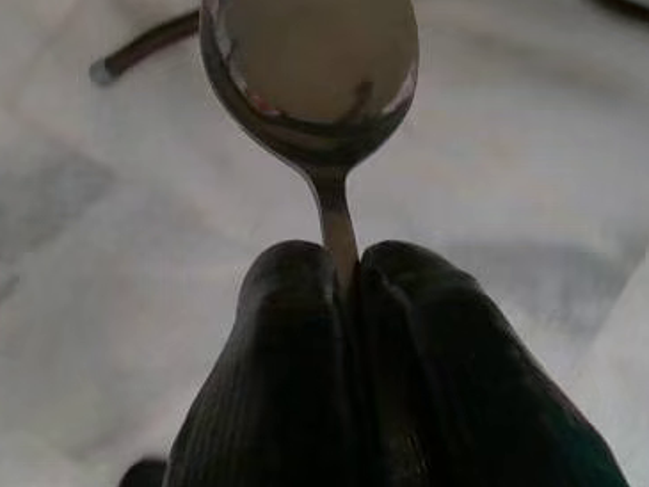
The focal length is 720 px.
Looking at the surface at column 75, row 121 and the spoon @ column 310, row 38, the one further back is the surface at column 75, row 121.
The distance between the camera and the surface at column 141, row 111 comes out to 69.3cm.
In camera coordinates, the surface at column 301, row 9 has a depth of 11.5cm.
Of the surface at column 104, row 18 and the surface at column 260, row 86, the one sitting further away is the surface at column 104, row 18.
